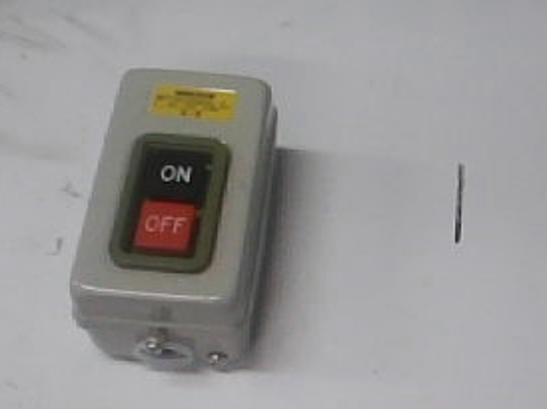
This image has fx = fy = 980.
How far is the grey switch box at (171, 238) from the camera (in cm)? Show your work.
Actual size ≈ 10.5 cm
Opposite edges: (152, 365), (196, 75)
Apparent size = sqrt((196 - 152)^2 + (365 - 75)^2) = 293 px
Depth = focal length * actual size / apparent size = 980 * 10.5 / 293 = 35.1 cm
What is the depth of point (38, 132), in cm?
40.4
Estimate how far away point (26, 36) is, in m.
0.430
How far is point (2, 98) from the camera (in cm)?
41.2
